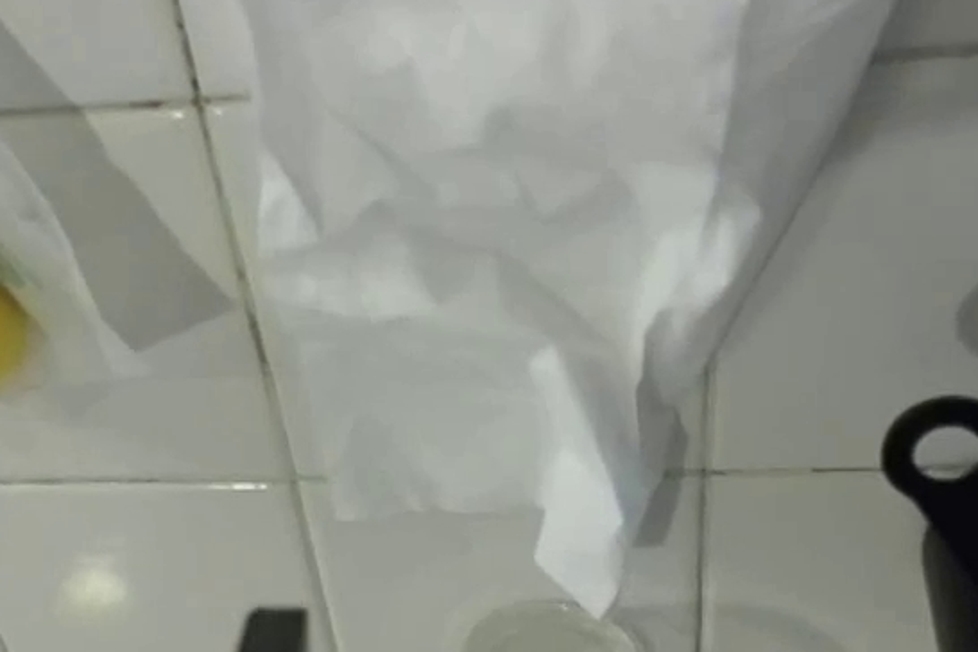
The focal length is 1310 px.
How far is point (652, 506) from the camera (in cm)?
35.5
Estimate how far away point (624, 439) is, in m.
0.339
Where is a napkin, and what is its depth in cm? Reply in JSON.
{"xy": [523, 185], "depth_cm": 28.4}
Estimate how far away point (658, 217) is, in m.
0.293
